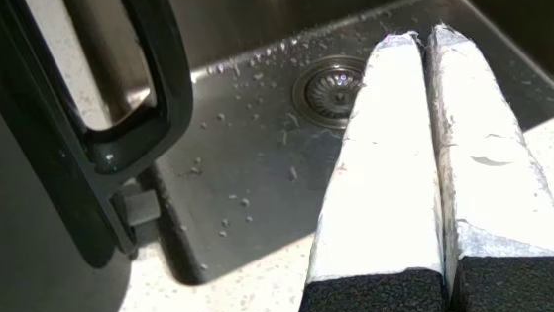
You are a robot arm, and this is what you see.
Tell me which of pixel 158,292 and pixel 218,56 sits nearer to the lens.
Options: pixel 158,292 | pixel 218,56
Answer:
pixel 158,292
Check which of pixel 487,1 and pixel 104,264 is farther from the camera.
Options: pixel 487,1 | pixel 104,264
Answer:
pixel 487,1
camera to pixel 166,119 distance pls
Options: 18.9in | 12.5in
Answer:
12.5in
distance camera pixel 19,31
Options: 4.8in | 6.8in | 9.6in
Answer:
9.6in
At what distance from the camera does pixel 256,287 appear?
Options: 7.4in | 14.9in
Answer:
14.9in
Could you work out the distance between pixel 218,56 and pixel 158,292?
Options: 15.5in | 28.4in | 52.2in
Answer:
15.5in
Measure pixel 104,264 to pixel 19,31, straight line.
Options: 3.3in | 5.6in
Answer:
5.6in
